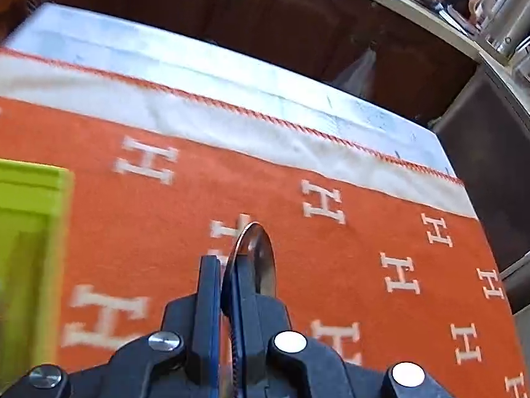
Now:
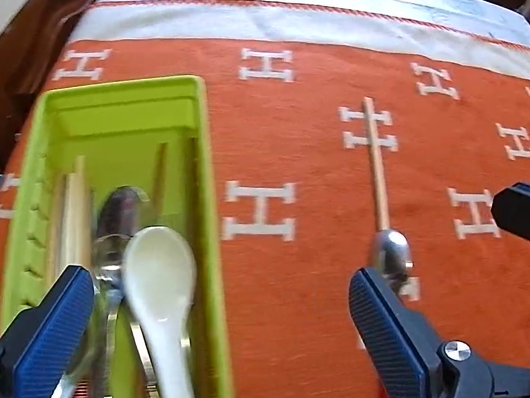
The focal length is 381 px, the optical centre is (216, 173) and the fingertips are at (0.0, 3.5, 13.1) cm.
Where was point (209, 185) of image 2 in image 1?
[55, 288]
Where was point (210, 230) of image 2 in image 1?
[46, 337]
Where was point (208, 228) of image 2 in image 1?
[43, 336]
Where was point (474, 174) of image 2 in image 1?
[345, 305]
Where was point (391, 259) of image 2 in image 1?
[233, 393]
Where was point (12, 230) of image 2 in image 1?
out of view
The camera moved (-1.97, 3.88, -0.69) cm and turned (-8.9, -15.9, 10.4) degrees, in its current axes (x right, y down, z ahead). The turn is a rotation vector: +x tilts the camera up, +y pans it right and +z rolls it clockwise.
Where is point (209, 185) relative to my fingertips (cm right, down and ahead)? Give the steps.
In image 1: (55, 288)
Lens distortion: too large to triangulate
Estimated depth ≈ 20.9 cm
Right of the camera = (x − centre x) × depth ÷ focal length = (209 − 216) × 20.9 ÷ 381 = -0.4 cm
Down from the camera = (y − centre y) × depth ÷ focal length = (185 − 173) × 20.9 ÷ 381 = 0.7 cm
Offset = (right, down, depth) − fingertips = (-0.4, 0.7, 20.9) − (0.0, 3.5, 13.1) = (-0.4, -2.8, 7.8) cm
Would the fingertips close on that exact spot? no
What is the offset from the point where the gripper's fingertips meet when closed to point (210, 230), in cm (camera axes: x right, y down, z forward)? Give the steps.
In image 1: (46, 337)
Lens distortion: too large to triangulate
Estimated depth ≈ 19.4 cm
Right of the camera = (x − centre x) × depth ÷ focal length = (210 − 216) × 19.4 ÷ 381 = -0.3 cm
Down from the camera = (y − centre y) × depth ÷ focal length = (230 − 173) × 19.4 ÷ 381 = 2.9 cm
Offset = (right, down, depth) − fingertips = (-0.3, 2.9, 19.4) − (0.0, 3.5, 13.1) = (-0.3, -0.6, 6.3) cm
Would the fingertips close on that exact spot? no
